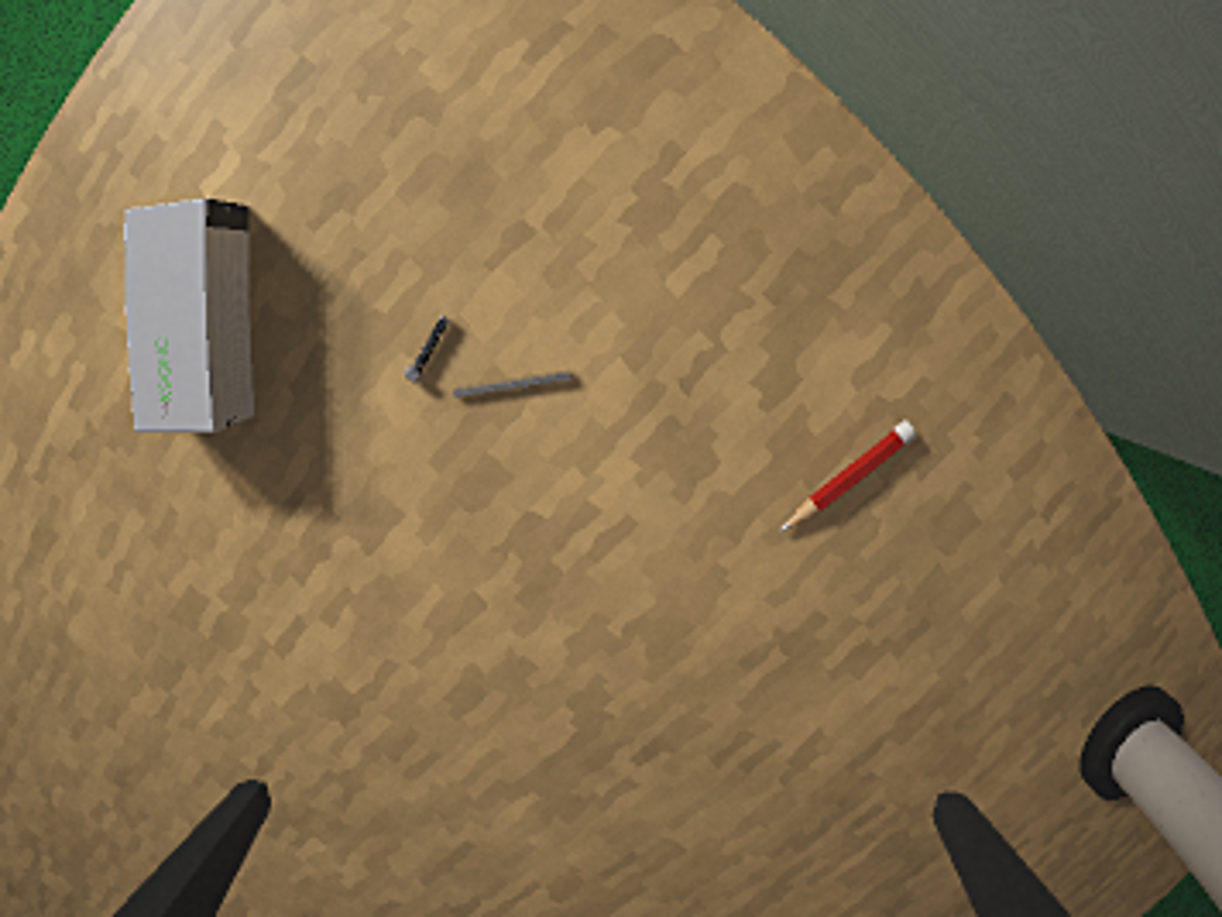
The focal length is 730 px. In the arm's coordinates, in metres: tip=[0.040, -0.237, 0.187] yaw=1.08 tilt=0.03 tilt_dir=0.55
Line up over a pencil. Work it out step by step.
Pencil: at (856, 472)
Going straight down, the gripper lands at: (593, 416)
Gap right in the image ≈ 0.133 m
Gap up in the image ≈ -0.023 m
Image right, in the arm's axes = (cos(yaw), sin(yaw)) = (cos(1.08), sin(1.08)) = (0.471, 0.882)
Image up, in the arm's axes = (-sin(yaw), cos(yaw)) = (-0.882, 0.471)
Move = gap right * image right + gap up * image up = 0.133 * (0.471, 0.882) + (-0.023) * (-0.882, 0.471) = (0.083, 0.106) m
New position = tip + move = (0.040, -0.237) + (0.083, 0.106) = (0.123, -0.131) m
Distance to move = sqrt(0.083^2 + 0.106^2) = 0.135 m
Already lined up (within 0.02 m)? 0.135 >= 0.02, so no
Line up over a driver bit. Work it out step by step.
Driver bit: at (513, 382)
Going straight down, the gripper lands at: (593, 416)
Gap right in the image ≈ -0.038 m
Gap up in the image ≈ 0.017 m
Image right, in the arm's axes = (cos(yaw), sin(yaw)) = (cos(1.08), sin(1.08)) = (0.471, 0.882)
Image up, in the arm's axes = (-sin(yaw), cos(yaw)) = (-0.882, 0.471)
Move = gap right * image right + gap up * image up = -0.038 * (0.471, 0.882) + 0.017 * (-0.882, 0.471) = (-0.033, -0.026) m
New position = tip + move = (0.040, -0.237) + (-0.033, -0.026) = (0.007, -0.263) m
Distance to move = sqrt((-0.033)^2 + (-0.026)^2) = 0.042 m
Already lined up (within 0.02 m)? 0.042 >= 0.02, so no
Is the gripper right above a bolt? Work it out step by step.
Bolt: at (427, 352)
Going straight down, the gripper lands at: (593, 416)
Gap right in the image ≈ -0.080 m
Gap up in the image ≈ 0.032 m
Image right, in the arm's axes = (cos(yaw), sin(yaw)) = (cos(1.08), sin(1.08)) = (0.471, 0.882)
Image up, in the arm's axes = (-sin(yaw), cos(yaw)) = (-0.882, 0.471)
Move = gap right * image right + gap up * image up = -0.080 * (0.471, 0.882) + 0.032 * (-0.882, 0.471) = (-0.066, -0.055) m
New position = tip + move = (0.040, -0.237) + (-0.066, -0.055) = (-0.026, -0.292) m
Distance to move = sqrt((-0.066)^2 + (-0.055)^2) = 0.086 m
Lined up (within 0.02 m)? 0.086 >= 0.02, so no
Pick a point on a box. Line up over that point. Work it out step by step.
Box: at (187, 317)
Going straight down, the gripper lands at: (593, 416)
Gap right in the image ≈ -0.188 m
Gap up in the image ≈ 0.056 m
Image right, in the arm's axes = (cos(yaw), sin(yaw)) = (cos(1.08), sin(1.08)) = (0.471, 0.882)
Image up, in the arm's axes = (-sin(yaw), cos(yaw)) = (-0.882, 0.471)
Move = gap right * image right + gap up * image up = -0.188 * (0.471, 0.882) + 0.056 * (-0.882, 0.471) = (-0.138, -0.139) m
New position = tip + move = (0.040, -0.237) + (-0.138, -0.139) = (-0.098, -0.376) m
Distance to move = sqrt((-0.138)^2 + (-0.139)^2) = 0.196 m
Already lined up (within 0.02 m)? 0.196 >= 0.02, so no
